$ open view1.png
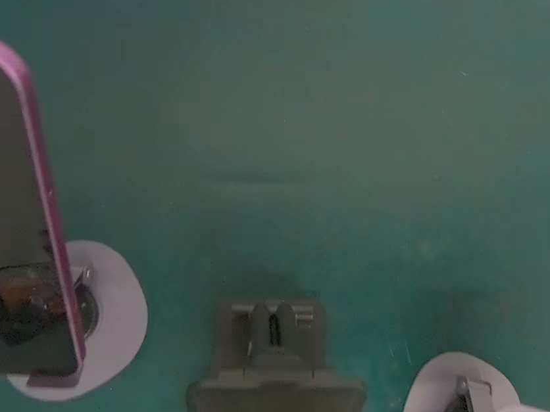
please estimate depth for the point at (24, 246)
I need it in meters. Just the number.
0.173
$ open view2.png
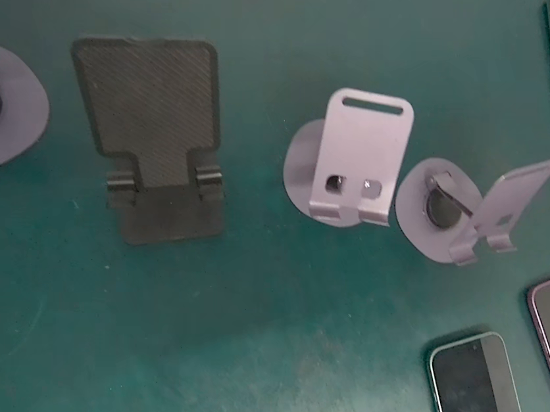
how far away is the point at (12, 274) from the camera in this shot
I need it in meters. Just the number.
0.315
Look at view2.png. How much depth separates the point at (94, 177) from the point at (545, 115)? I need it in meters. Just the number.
0.077
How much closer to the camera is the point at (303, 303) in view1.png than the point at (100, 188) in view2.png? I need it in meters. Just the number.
0.066
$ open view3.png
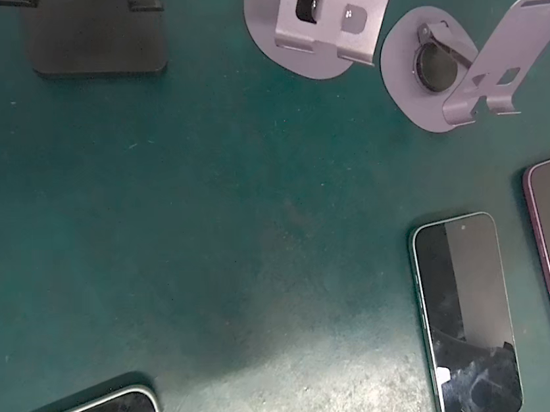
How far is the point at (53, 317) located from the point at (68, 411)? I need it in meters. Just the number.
0.048
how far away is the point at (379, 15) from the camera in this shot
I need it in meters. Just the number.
0.250
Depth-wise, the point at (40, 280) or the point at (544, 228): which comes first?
point at (40, 280)
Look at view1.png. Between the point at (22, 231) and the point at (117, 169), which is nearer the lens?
point at (22, 231)
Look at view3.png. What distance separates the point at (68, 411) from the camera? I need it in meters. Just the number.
0.251
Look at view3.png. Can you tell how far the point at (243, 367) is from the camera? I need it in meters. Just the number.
0.275
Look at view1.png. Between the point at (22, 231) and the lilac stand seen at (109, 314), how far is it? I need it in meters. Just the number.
0.125
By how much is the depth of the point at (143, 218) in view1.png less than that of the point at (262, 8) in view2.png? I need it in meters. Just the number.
0.089
